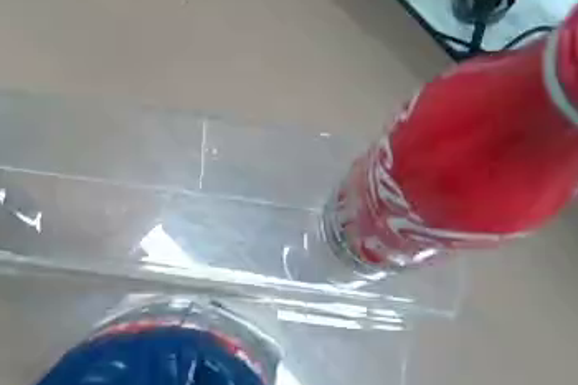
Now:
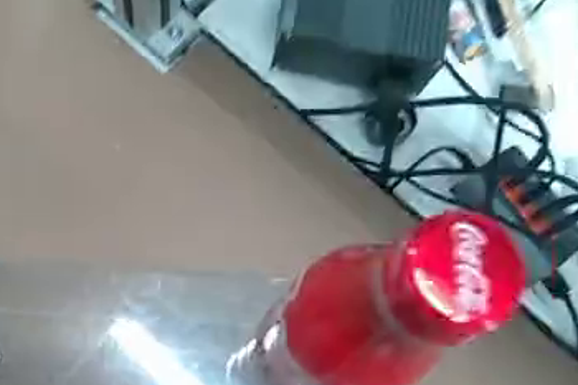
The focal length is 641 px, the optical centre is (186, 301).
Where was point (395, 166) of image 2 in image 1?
[485, 46]
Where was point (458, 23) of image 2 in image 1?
out of view
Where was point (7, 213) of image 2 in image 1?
[57, 72]
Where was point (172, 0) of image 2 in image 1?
out of view
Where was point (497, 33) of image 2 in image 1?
out of view
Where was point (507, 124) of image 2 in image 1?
out of view
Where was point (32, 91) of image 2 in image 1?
out of view
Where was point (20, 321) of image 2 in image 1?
[74, 164]
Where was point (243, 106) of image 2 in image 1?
out of view
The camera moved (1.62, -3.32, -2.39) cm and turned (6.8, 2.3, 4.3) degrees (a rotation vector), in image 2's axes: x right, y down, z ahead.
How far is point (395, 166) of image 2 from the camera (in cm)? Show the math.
Same point in image 1: (485, 46)
Lens distortion: small
Without the rotation = (485, 46) rotated by (-6.8, -2.3, -4.3) degrees = (427, 115)
Parallax in y = 115 - 166 = -51 px
Pixels from centre = 115 - 301 = -186 px
Depth = (focal length * move down - pixels from centre * move ahead) / parallax = (641 * (-3.32) - (-186) * (-2.39)) / (-51) = (-2128.12 - 444.54) / (-51) = -2572.66 / (-51) = 50.4 cm
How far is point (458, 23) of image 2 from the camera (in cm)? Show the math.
Same point in image 1: out of view, so can't triangulate
Estimated depth: about 51.5 cm
